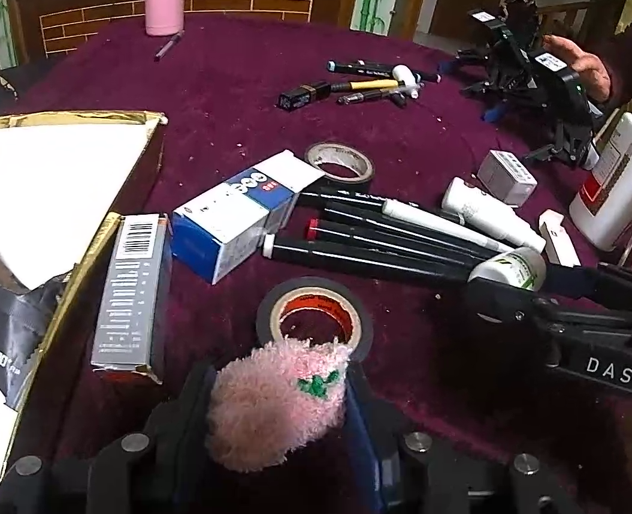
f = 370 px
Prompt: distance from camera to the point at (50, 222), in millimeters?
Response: 202

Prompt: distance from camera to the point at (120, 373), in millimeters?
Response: 140

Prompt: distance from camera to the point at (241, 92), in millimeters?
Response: 379

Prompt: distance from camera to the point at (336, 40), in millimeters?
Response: 587

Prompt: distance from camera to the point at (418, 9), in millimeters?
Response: 1102

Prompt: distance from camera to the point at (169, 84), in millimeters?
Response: 373

